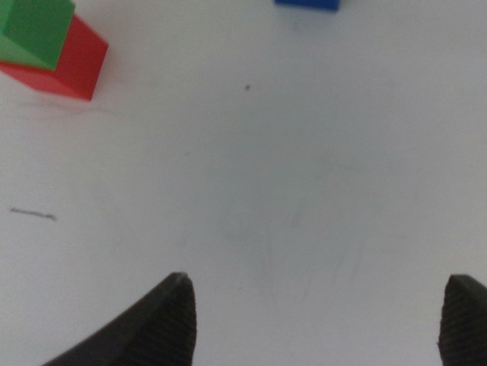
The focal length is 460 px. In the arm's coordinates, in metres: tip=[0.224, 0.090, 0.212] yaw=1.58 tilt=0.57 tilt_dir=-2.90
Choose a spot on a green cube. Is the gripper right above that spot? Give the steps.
Green cube: at (16, 26)
Spot straight below the gripper: (348, 287)
Offset right in the image ~ -0.187 m
Offset up in the image ~ 0.150 m
Image right, in the arm's axes = (cos(yaw), sin(yaw)) = (cos(1.58), sin(1.58)) = (-0.009, 1.000)
Image up, in the arm's axes = (-sin(yaw), cos(yaw)) = (-1.000, -0.009)
Move = offset right * image right + offset up * image up = -0.187 * (-0.009, 1.000) + 0.150 * (-1.000, -0.009) = (-0.148, -0.188) m
Target = tip + move = (0.224, 0.090) + (-0.148, -0.188) = (0.076, -0.098) m
Distance to move = sqrt((-0.148)**2 + (-0.188)**2) = 0.239 m
Lined up (within 0.02 m)? 0.239 >= 0.02, so no
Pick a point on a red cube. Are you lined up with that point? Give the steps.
Red cube: at (71, 81)
Spot straight below the gripper: (348, 287)
Offset right in the image ~ -0.200 m
Offset up in the image ~ 0.148 m
Image right, in the arm's axes = (cos(yaw), sin(yaw)) = (cos(1.58), sin(1.58)) = (-0.009, 1.000)
Image up, in the arm's axes = (-sin(yaw), cos(yaw)) = (-1.000, -0.009)
Move = offset right * image right + offset up * image up = -0.200 * (-0.009, 1.000) + 0.148 * (-1.000, -0.009) = (-0.146, -0.201) m
Target = tip + move = (0.224, 0.090) + (-0.146, -0.201) = (0.078, -0.111) m
Distance to move = sqrt((-0.146)**2 + (-0.201)**2) = 0.248 m
Lined up (within 0.02 m)? 0.248 >= 0.02, so no
